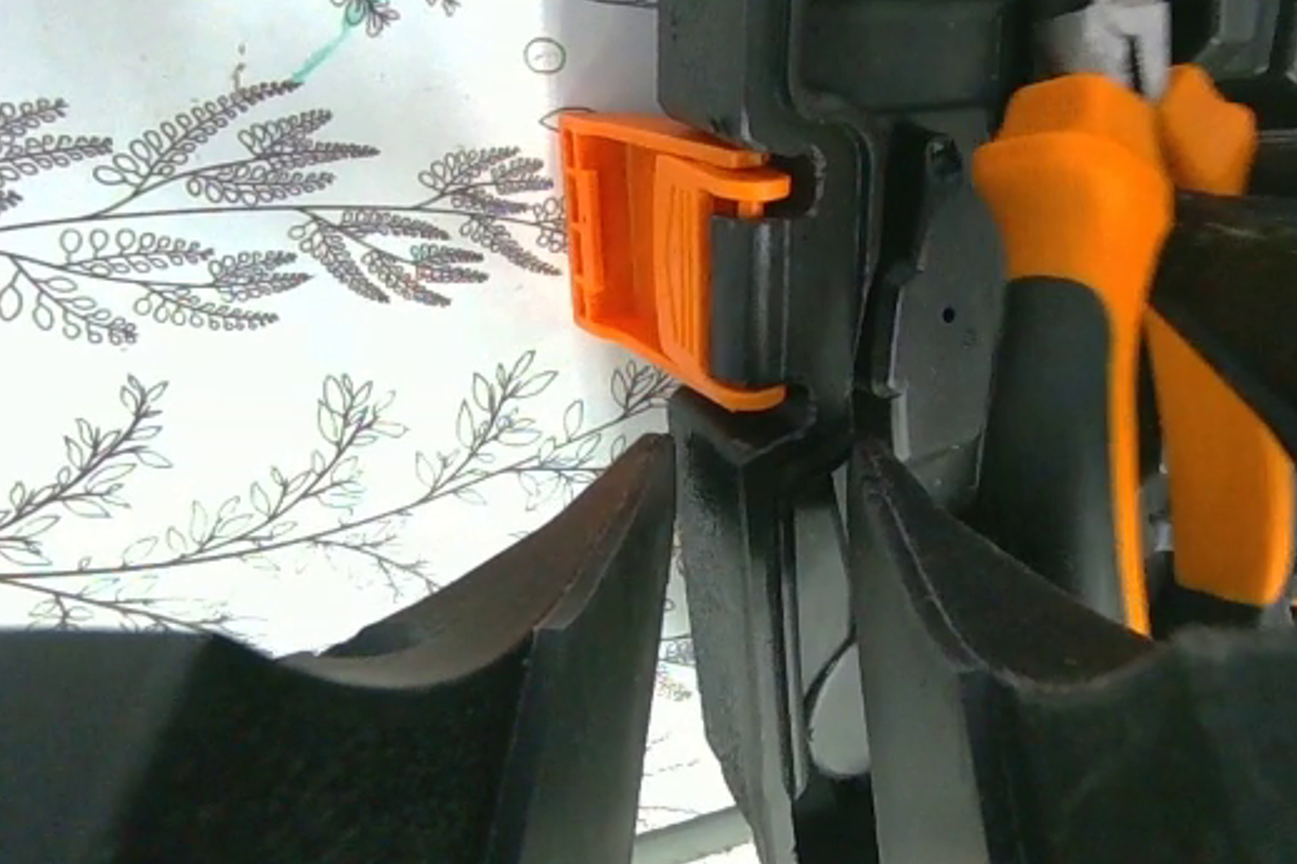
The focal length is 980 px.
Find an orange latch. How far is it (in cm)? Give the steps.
Pixel: (649, 179)
Opposite edges: (670, 372), (676, 125)
Size in pixels = √((676 - 670)² + (372 - 125)²) = 247 px
Physical size ≈ 3.7 cm
Depth = focal length × physical size / size in pixels = 980 × 3.7 / 247 = 14.7 cm
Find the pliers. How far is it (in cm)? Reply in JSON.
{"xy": [1110, 133], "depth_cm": 11.2}
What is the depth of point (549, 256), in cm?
16.3
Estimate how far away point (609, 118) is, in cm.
14.8
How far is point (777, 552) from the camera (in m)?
0.141
